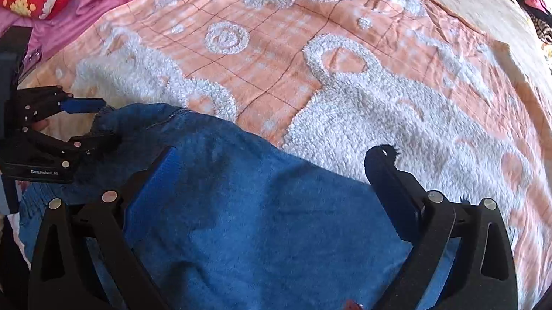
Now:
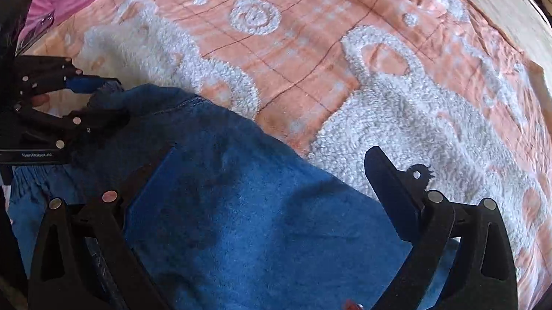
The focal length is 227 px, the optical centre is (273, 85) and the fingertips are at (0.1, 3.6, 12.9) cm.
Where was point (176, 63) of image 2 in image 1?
[164, 85]
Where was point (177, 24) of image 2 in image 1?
[160, 51]
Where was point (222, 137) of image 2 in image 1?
[210, 137]
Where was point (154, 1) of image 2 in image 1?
[136, 32]
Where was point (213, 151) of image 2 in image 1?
[203, 149]
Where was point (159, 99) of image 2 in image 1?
[151, 116]
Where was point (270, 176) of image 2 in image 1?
[253, 165]
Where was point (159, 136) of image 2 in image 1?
[153, 145]
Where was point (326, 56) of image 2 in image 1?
[291, 65]
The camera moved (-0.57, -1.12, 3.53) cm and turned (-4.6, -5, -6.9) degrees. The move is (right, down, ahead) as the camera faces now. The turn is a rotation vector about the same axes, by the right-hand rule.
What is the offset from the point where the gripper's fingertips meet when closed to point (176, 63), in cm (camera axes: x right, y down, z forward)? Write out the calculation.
In image 1: (164, 85)
Lens distortion: too large to triangulate
Estimated depth: about 19.4 cm
Right of the camera: about -8.9 cm
Down from the camera: about -2.0 cm
Offset = (right, down, depth) - fingertips = (-8.9, -2.0, 19.4) - (0.1, 3.6, 12.9) = (-9.0, -5.6, 6.5) cm
Would the fingertips close on that exact spot? no
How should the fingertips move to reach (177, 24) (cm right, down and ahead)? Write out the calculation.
In image 1: (160, 51)
Lens distortion: too large to triangulate
Estimated depth: about 22.7 cm
Right of the camera: about -10.6 cm
Down from the camera: about -6.7 cm
Offset = (right, down, depth) - fingertips = (-10.6, -6.7, 22.7) - (0.1, 3.6, 12.9) = (-10.7, -10.3, 9.8) cm
Would the fingertips close on that exact spot? no
